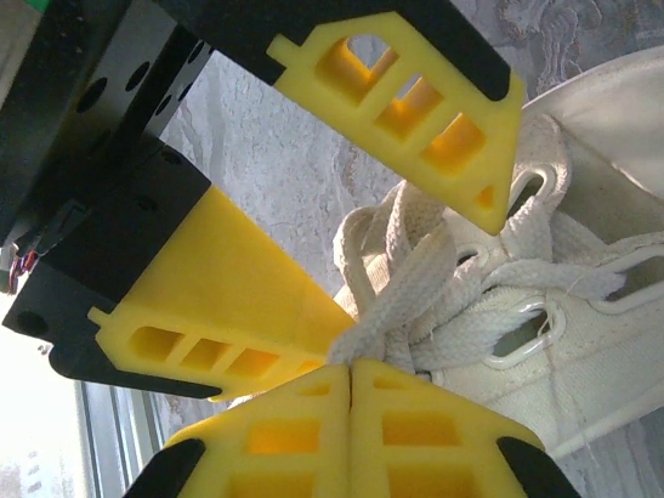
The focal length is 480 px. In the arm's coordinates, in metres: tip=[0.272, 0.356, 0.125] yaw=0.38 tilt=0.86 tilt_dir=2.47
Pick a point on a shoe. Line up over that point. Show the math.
Shoe: at (574, 321)
Going straight down, the gripper lands at: (412, 375)
Gap right in the image ≈ 0.038 m
Gap up in the image ≈ 0.013 m
Image right, in the arm's axes = (cos(yaw), sin(yaw)) = (cos(0.38), sin(0.38)) = (0.929, 0.371)
Image up, in the arm's axes = (-sin(yaw), cos(yaw)) = (-0.371, 0.929)
Move = gap right × image right + gap up × image up = 0.038 × (0.929, 0.371) + 0.013 × (-0.371, 0.929) = (0.030, 0.026) m
Target = tip + move = (0.272, 0.356) + (0.030, 0.026) = (0.302, 0.382) m
Distance to move = √(0.030² + 0.026²) = 0.040 m
Lined up to begin with (within 0.02 m)? 0.040 ≥ 0.02, so no
